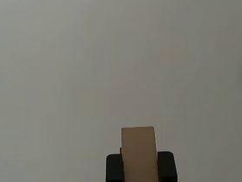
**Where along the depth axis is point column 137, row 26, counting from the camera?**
Around 32.3 centimetres.

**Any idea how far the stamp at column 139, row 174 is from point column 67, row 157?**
approx 10.6 centimetres

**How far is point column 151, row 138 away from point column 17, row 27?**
The distance is about 20.1 centimetres.

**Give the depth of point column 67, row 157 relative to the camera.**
Looks like 25.4 centimetres.

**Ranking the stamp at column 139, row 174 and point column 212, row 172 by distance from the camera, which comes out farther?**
Point column 212, row 172 is deeper.

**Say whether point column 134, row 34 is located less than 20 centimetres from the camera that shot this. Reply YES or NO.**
NO.

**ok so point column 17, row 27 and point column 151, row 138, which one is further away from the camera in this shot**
That would be point column 17, row 27.

